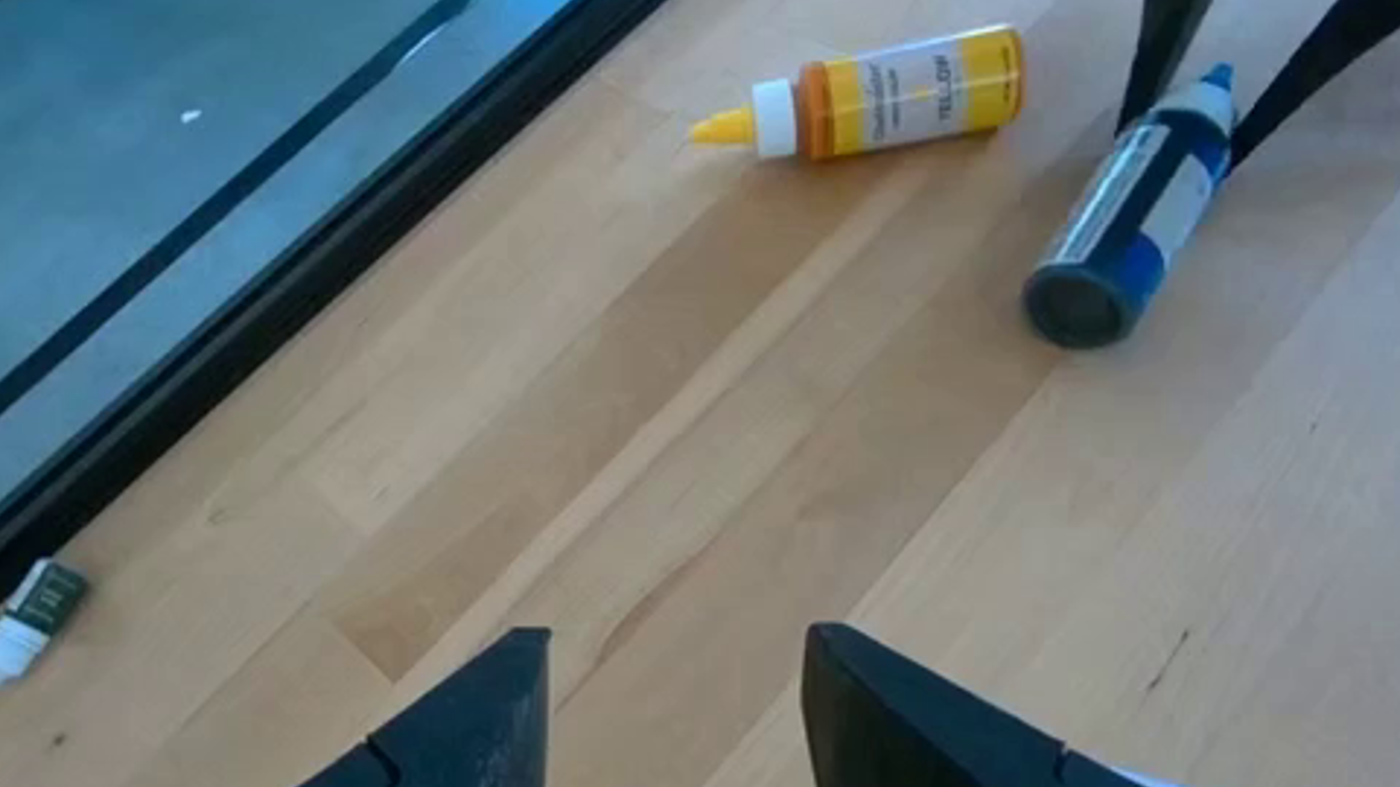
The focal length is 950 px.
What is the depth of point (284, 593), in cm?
33.2
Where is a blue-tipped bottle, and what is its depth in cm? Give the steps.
Position in the image: (1147, 196)
Opposite edges: (1056, 343), (1230, 69)
Size in the image = sqrt((1230 - 1056)^2 + (343 - 69)^2) = 325 px
True size ≈ 10.8 cm
Distance from the camera = focal length * true size / size in the image = 950 * 10.8 / 325 = 31.6 cm
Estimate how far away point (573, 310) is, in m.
0.363
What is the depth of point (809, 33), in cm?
40.9
